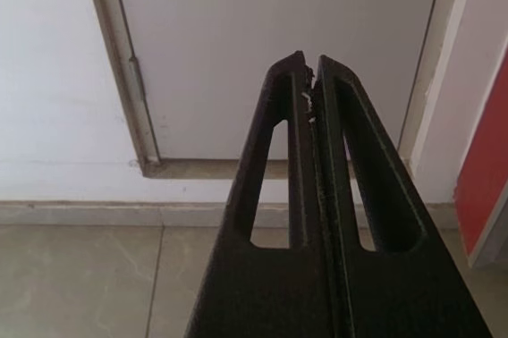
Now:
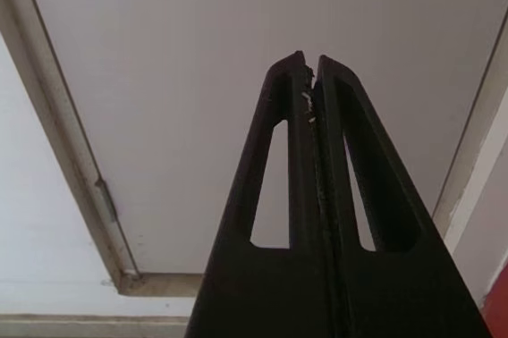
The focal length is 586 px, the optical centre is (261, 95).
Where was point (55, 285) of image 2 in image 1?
[89, 167]
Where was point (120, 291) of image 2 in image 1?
[144, 174]
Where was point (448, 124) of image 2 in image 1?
[419, 1]
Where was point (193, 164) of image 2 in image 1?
[211, 41]
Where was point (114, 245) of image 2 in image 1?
[140, 128]
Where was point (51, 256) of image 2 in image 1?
[88, 133]
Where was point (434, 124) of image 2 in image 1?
[407, 0]
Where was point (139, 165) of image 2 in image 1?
[166, 42]
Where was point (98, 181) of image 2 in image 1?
[132, 57]
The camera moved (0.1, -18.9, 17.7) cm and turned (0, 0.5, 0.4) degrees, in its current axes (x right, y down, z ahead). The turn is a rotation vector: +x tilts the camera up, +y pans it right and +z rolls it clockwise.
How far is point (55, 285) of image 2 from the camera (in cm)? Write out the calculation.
Same point in image 1: (89, 167)
Lens distortion: small
Corrected for the turn = (89, 167) rotated by (0, -0.5, -0.4) degrees = (84, 168)
Disparity in y = 168 - 285 = -117 px
Pixels from centre = 168 - 95 = 73 px
Depth = (focal length · move down - pixels from centre · move ahead) / disparity = (586 · (-18.9) - 73 · 17.7) / (-117) = (-11075.4 - 1292.1) / (-117) = -12367.5 / (-117) = 105.7 cm
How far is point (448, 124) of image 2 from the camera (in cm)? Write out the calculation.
Same point in image 1: (419, 1)
Lens distortion: small
Corrected for the turn = (419, 1) rotated by (0, -0.5, -0.4) degrees = (413, 0)
Disparity in y = 0 - 124 = -124 px
Pixels from centre = 0 - 95 = -95 px
Depth = (focal length · move down - pixels from centre · move ahead) / disparity = (586 · (-18.9) - (-95) · 17.7) / (-124) = (-11075.4 - (-1681.5)) / (-124) = -9393.9 / (-124) = 75.8 cm
